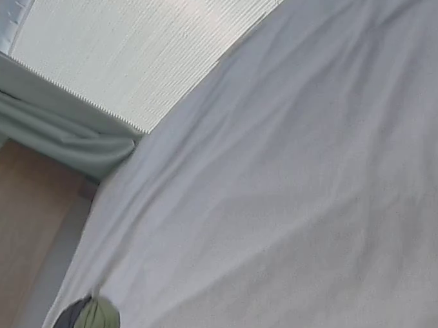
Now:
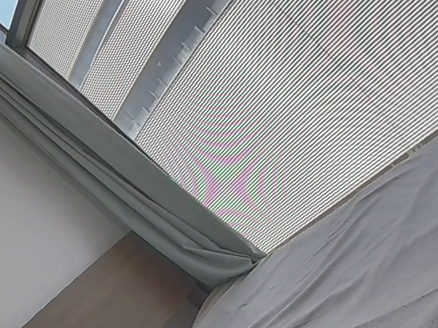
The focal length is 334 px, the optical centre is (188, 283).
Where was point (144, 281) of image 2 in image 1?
[30, 186]
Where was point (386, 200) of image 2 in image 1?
[248, 51]
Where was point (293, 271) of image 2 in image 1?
[169, 136]
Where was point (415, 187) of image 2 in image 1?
[273, 32]
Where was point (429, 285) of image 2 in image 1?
[278, 103]
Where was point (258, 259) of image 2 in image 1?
[139, 138]
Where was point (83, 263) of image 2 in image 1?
out of view
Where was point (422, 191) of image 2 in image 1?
[279, 34]
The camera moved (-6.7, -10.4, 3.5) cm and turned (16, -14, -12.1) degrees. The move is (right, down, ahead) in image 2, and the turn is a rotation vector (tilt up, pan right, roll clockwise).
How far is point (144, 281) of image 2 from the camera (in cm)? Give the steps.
Same point in image 1: (30, 186)
Lens distortion: too large to triangulate
Estimated depth: about 143.6 cm
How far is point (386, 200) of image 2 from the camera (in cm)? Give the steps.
Same point in image 1: (248, 51)
Lens distortion: too large to triangulate
Estimated depth: about 80.1 cm
